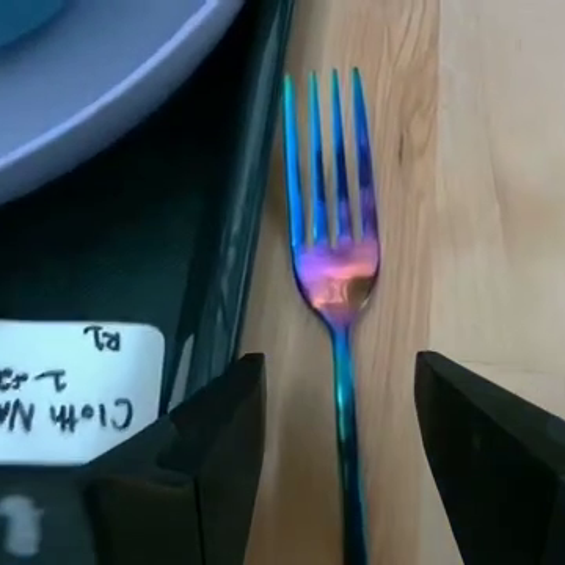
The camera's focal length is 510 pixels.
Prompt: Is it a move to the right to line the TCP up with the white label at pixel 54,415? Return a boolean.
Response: false

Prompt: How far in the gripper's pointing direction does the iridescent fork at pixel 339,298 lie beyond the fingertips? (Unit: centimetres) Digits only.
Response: 2.6

